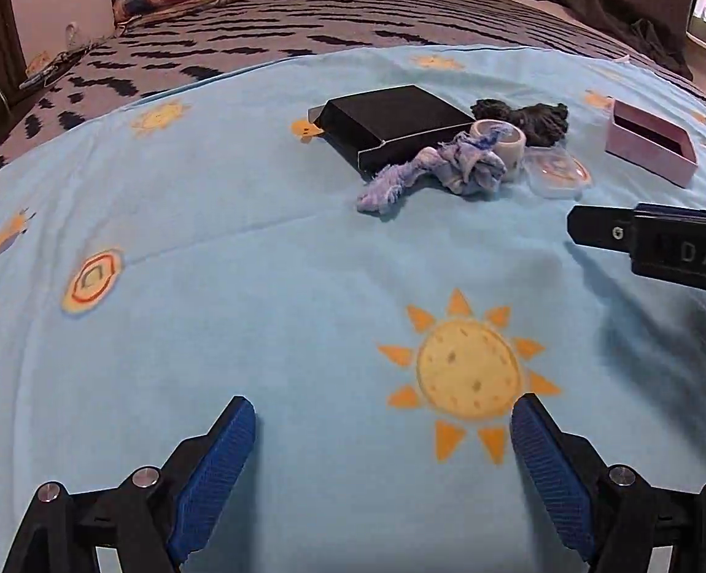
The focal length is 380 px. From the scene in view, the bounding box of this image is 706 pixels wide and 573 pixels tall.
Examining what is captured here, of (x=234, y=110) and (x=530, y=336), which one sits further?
(x=234, y=110)

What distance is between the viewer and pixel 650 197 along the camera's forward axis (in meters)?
0.190

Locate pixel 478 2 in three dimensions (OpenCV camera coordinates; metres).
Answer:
(0.339, -0.832, 0.826)

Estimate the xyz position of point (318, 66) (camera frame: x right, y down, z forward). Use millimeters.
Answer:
(-41, -232, 352)

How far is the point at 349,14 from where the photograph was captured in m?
0.587

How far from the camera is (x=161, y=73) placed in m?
0.450

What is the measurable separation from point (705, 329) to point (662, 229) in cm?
9.5

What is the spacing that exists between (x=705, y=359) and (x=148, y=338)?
251 millimetres

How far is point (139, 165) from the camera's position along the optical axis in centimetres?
24.7

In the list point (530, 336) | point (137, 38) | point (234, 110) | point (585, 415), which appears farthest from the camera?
point (137, 38)

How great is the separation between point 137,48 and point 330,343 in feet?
3.251

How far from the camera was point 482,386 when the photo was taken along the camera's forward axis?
0.411 ft

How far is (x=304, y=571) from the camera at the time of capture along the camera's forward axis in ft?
0.291

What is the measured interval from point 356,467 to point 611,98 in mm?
437

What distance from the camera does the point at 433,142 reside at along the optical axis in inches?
8.22

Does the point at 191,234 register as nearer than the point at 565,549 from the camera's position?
No

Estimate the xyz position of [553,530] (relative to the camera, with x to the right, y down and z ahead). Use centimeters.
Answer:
(6.2, 7.7, 8.8)

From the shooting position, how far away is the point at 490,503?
9.8cm

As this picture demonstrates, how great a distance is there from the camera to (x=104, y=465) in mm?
109

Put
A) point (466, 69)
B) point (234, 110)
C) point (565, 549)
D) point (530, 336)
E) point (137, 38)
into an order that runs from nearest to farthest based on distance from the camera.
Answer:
point (565, 549)
point (530, 336)
point (234, 110)
point (466, 69)
point (137, 38)

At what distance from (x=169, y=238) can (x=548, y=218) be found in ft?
0.668

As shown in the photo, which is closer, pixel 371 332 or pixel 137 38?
pixel 371 332

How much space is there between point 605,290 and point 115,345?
224 millimetres
